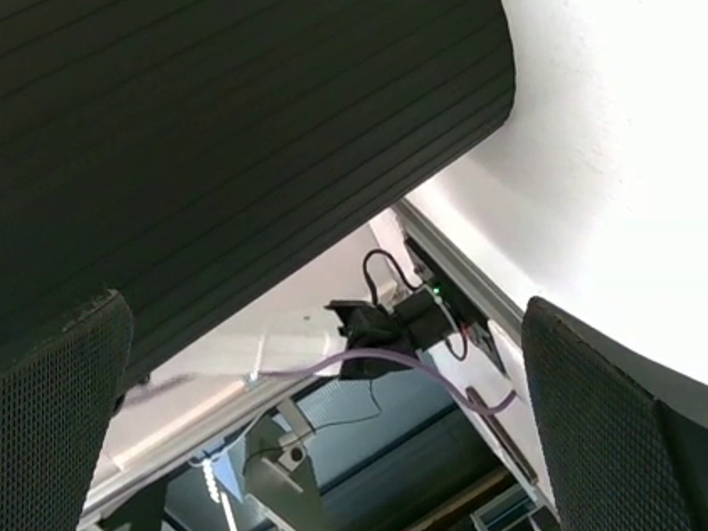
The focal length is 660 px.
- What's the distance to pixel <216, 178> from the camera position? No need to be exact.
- 10 inches
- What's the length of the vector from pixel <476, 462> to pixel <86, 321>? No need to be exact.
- 203 inches
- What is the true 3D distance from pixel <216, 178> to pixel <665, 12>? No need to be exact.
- 7 inches
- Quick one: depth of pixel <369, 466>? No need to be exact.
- 186 inches
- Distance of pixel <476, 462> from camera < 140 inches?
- No
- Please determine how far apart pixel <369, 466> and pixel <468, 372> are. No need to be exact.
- 156 inches
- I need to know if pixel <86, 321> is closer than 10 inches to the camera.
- Yes
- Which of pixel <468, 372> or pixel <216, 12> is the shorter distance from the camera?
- Pixel <216, 12>
